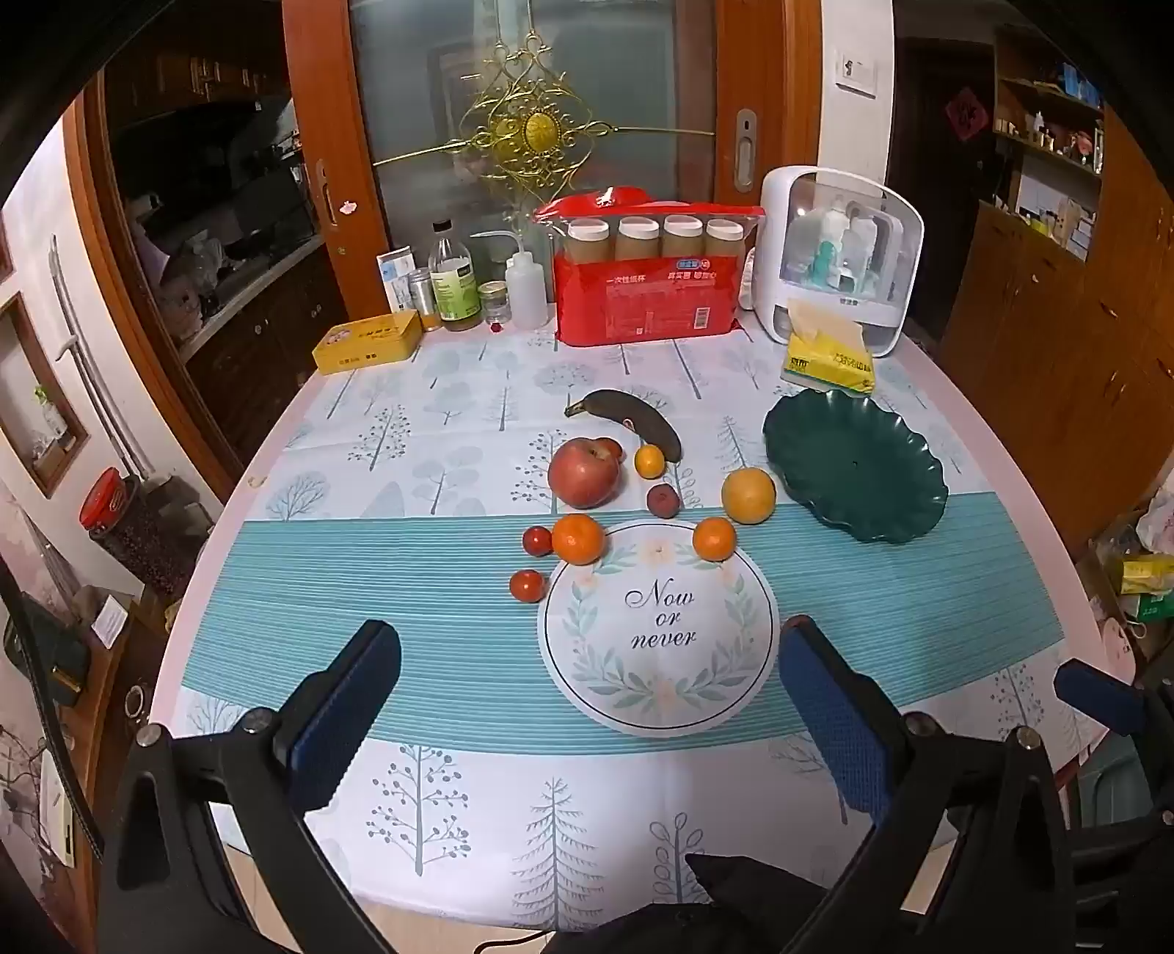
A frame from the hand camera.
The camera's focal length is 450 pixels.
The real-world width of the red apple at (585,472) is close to 2.5in.
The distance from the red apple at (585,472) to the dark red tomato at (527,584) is 4.5in.
